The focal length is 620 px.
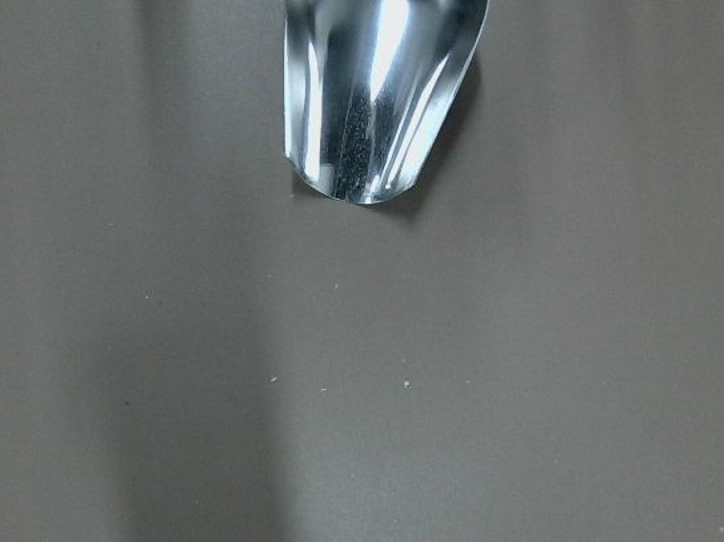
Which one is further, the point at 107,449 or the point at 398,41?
the point at 107,449

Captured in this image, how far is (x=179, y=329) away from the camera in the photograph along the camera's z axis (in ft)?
1.083

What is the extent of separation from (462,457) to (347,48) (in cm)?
22.0

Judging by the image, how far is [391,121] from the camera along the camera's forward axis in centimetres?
31.2

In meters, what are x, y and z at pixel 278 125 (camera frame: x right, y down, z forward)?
(-0.045, -0.078, 0.333)

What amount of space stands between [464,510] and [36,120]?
31.1cm

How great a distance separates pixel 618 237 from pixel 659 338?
2.32 inches

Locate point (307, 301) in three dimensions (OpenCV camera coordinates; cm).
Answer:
(-2.9, 1.7, 33.1)

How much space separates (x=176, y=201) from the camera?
33.2 centimetres

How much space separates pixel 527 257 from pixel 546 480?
12.0 centimetres

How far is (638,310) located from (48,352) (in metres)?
0.317

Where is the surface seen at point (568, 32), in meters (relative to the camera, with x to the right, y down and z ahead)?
(0.111, -0.129, 0.335)

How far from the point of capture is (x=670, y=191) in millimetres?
333

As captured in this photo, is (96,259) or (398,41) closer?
(398,41)

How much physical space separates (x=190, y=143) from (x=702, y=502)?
1.107ft

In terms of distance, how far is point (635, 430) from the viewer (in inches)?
12.99

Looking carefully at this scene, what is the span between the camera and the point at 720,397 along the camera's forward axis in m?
0.331

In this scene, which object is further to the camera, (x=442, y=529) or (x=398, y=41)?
(x=442, y=529)

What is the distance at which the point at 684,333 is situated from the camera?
33.1 cm

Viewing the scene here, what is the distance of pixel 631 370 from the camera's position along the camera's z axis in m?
0.331

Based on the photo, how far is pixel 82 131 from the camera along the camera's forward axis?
33.3 centimetres
